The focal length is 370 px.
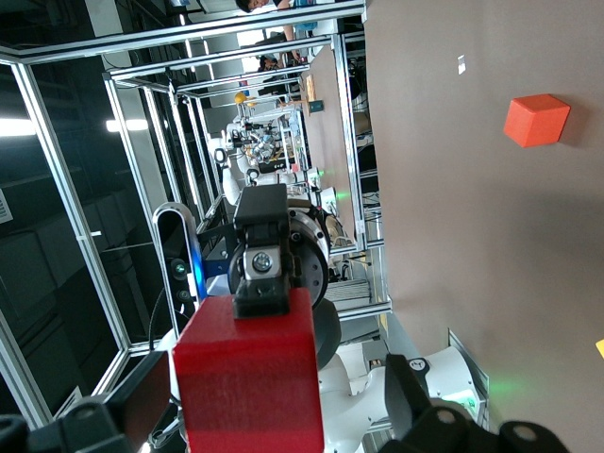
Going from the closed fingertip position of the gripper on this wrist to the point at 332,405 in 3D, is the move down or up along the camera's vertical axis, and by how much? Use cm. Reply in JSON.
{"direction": "down", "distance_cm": 32.2}

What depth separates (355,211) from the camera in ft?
6.818

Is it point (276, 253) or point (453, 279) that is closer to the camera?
point (276, 253)

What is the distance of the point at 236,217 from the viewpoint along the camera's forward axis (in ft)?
0.608

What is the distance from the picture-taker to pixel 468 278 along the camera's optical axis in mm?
811

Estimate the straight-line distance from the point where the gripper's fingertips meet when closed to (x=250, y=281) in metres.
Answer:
0.038

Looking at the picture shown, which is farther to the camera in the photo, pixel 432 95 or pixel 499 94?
pixel 432 95

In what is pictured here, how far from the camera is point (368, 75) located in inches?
52.41

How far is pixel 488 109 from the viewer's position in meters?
0.622

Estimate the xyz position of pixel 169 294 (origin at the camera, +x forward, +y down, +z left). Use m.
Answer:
(0.300, 0.055, 0.111)

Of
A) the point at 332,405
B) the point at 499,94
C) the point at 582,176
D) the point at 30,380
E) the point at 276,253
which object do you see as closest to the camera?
the point at 276,253

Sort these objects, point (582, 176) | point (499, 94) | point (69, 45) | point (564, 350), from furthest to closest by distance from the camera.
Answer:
point (69, 45) → point (499, 94) → point (564, 350) → point (582, 176)

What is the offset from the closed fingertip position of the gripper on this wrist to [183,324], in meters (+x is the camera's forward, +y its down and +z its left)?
(0.139, 0.020, 0.090)

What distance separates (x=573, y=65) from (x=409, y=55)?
54.7 centimetres

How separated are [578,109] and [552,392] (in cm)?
43.9

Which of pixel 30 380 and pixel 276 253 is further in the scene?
pixel 30 380

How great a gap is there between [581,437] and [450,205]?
478 mm

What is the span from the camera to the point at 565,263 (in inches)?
19.90

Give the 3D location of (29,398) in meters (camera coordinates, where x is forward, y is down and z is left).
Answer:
(0.972, 0.458, 0.737)

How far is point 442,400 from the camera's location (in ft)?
2.489

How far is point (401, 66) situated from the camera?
0.986 metres

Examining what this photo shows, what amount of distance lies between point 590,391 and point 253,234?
57.5 cm

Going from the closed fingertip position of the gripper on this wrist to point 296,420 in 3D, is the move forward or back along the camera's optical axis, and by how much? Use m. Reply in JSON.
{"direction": "back", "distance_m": 0.024}

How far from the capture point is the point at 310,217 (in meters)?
0.294

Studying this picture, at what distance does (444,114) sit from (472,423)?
2.596ft

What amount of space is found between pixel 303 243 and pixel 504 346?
62.1 centimetres

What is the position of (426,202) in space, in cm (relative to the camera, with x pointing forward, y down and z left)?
(98.4, -6.9, -32.8)
